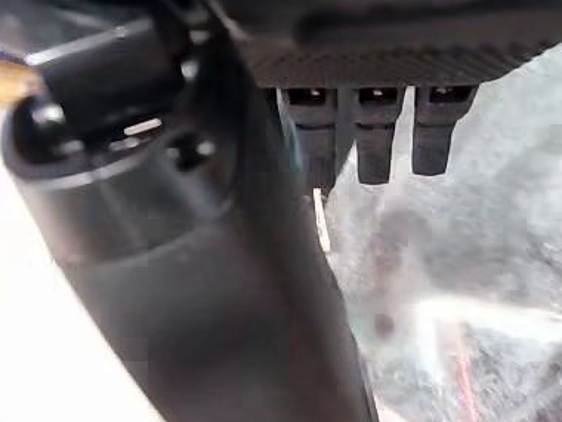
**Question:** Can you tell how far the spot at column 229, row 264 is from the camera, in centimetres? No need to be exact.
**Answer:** About 6 centimetres.

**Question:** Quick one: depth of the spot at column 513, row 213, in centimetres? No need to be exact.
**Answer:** It's about 54 centimetres away.

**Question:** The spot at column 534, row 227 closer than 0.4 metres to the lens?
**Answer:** no

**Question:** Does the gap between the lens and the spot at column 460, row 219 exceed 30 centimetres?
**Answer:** yes

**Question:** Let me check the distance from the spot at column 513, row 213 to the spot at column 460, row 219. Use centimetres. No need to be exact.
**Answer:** Best guess: 7 centimetres.

